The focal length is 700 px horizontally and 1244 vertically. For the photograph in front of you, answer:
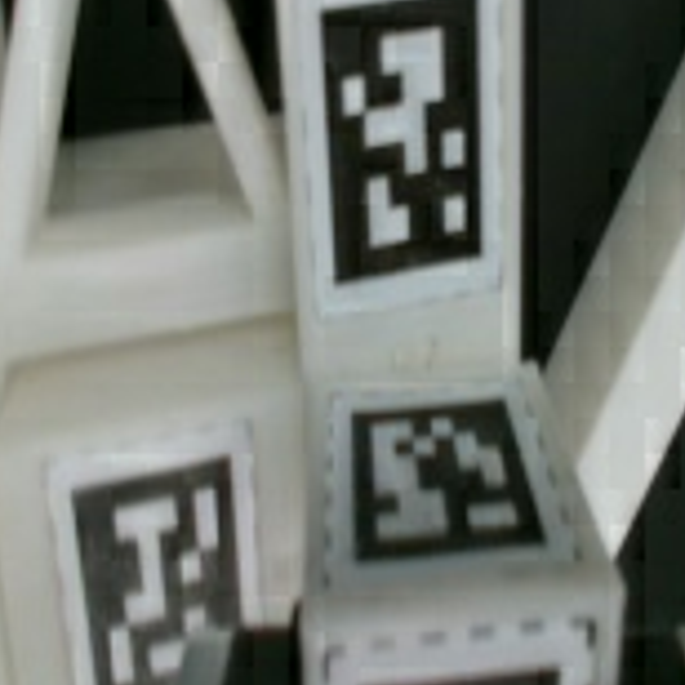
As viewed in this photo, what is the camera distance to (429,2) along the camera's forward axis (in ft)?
0.325

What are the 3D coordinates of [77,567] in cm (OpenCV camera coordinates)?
(-3.9, 1.9, 10.8)

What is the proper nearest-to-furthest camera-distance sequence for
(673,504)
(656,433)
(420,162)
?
(420,162)
(656,433)
(673,504)

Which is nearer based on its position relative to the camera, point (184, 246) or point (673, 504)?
point (184, 246)

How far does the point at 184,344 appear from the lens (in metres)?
0.116

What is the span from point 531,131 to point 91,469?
13.1 centimetres

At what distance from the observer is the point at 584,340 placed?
0.191 meters

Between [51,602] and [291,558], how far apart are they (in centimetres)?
3.5

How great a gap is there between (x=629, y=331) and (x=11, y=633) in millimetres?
142

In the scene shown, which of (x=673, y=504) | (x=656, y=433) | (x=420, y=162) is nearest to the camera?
(x=420, y=162)

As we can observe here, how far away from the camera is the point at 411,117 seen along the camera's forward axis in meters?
0.102

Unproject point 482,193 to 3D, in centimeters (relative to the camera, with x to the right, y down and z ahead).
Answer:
(2.1, -1.3, 10.4)

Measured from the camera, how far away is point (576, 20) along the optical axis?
18.6 centimetres

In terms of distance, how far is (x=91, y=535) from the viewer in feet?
0.353

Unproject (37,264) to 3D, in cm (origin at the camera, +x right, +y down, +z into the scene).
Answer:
(-4.8, -0.7, 11.7)

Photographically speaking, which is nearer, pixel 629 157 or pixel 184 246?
pixel 184 246

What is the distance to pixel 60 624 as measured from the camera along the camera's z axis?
0.361ft

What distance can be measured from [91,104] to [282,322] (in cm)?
8.7

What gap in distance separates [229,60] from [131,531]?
44 millimetres

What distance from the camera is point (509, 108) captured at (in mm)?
102

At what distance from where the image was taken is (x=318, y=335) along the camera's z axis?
0.347 feet

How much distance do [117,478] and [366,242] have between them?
4.1 cm

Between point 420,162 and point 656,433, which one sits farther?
point 656,433
